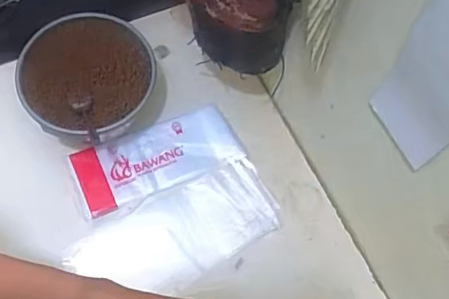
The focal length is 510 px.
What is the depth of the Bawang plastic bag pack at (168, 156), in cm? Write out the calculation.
Endpoints: (77, 188), (229, 125)
True size ≈ 25.0 cm
Size in the image = √((229 - 77)² + (188 - 125)²) = 165 px
Distance = focal length × true size / size in the image = 510 × 25.0 / 165 = 77.3 cm
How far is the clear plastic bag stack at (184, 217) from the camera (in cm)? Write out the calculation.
Endpoints: (78, 273), (253, 165)
True size ≈ 29.4 cm
Size in the image = √((253 - 78)² + (273 - 165)²) = 206 px
Distance = focal length × true size / size in the image = 510 × 29.4 / 206 = 72.8 cm
